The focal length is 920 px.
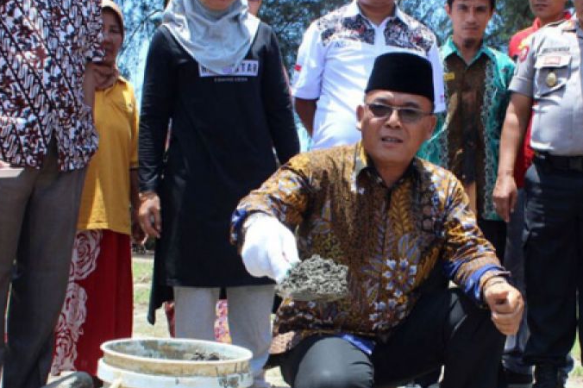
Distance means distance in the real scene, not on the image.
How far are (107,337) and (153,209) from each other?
3.34 ft

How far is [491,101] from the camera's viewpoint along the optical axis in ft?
17.1

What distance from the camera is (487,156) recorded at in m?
5.18

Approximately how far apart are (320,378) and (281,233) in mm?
543

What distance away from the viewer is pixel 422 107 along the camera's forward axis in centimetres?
340

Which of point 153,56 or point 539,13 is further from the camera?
point 539,13

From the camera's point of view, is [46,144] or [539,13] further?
[539,13]

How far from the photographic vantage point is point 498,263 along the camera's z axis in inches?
129

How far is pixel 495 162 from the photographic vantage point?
5177 millimetres

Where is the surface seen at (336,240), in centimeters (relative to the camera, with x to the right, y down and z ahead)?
(17, 17, 343)

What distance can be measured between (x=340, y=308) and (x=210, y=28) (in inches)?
64.0

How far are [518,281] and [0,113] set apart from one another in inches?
118

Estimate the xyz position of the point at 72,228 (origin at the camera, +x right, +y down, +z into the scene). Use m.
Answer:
(-0.96, 0.15, 4.16)

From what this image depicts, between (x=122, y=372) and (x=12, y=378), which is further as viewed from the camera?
(x=12, y=378)

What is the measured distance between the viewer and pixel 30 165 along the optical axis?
12.9 feet

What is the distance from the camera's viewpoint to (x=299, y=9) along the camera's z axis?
62.5 ft

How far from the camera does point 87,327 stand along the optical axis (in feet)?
16.4

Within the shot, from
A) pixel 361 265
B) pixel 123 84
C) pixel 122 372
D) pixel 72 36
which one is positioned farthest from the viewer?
pixel 123 84

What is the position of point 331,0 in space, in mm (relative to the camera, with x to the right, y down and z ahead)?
(826, -3921, 18769)

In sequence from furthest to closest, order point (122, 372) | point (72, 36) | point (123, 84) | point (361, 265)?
point (123, 84) → point (72, 36) → point (361, 265) → point (122, 372)

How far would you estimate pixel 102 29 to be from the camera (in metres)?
4.34

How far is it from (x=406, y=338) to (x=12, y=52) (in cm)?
200

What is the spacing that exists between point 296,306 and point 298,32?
16027 mm
